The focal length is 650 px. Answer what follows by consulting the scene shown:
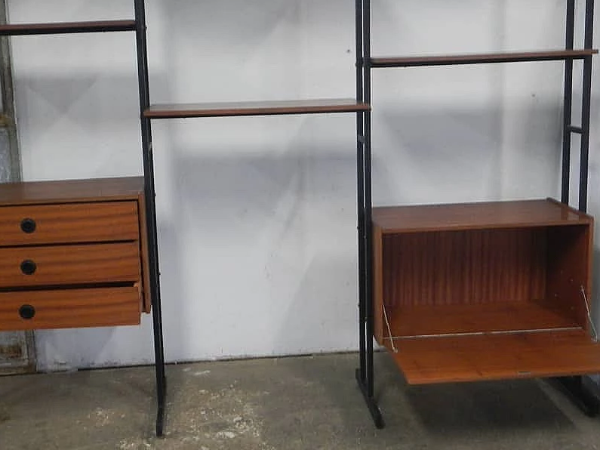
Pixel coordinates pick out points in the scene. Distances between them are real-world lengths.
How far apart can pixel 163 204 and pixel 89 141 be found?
0.40 metres

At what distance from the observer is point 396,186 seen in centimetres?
280

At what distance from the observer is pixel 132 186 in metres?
2.30

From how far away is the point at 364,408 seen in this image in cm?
252

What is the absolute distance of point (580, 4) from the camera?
103 inches

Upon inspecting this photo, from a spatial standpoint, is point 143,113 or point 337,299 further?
point 337,299

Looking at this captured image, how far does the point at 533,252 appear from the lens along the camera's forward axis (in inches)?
107

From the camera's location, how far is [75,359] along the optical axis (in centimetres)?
278

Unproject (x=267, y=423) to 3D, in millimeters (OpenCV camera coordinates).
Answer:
(-122, 714, 2410)

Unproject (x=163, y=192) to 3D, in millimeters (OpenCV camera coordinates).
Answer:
(-571, -134, 2672)

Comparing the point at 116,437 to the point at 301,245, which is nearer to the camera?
the point at 116,437

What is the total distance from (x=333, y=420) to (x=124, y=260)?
3.15ft

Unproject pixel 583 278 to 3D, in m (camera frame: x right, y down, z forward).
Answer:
(1.00, 0.18, 2.42)

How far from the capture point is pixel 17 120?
2523mm

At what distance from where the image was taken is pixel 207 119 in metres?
2.61

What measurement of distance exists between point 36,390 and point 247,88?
150cm

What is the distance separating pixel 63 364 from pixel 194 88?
1.31 metres

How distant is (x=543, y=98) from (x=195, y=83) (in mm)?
1461

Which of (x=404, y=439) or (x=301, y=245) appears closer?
(x=404, y=439)

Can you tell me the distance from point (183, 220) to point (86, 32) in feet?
2.97

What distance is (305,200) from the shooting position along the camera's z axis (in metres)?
2.76
